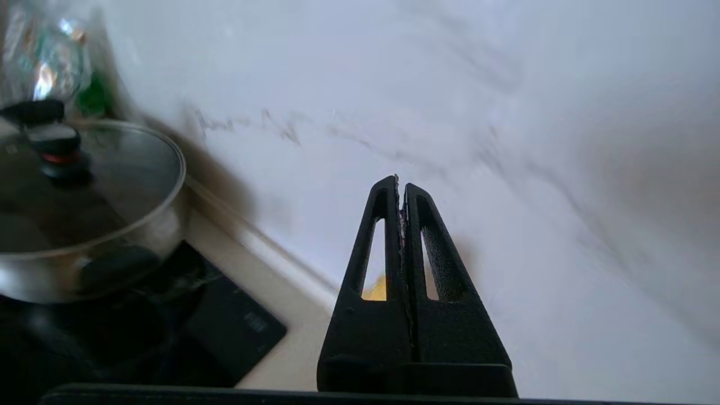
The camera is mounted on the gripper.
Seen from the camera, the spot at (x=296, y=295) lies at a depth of 49 cm.
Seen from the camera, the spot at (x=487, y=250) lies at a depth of 28 cm.
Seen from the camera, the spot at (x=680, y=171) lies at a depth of 18 cm.
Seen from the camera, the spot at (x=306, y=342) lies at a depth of 44 cm.
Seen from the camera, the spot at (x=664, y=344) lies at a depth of 24 cm.
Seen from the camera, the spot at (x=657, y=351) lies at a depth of 25 cm.
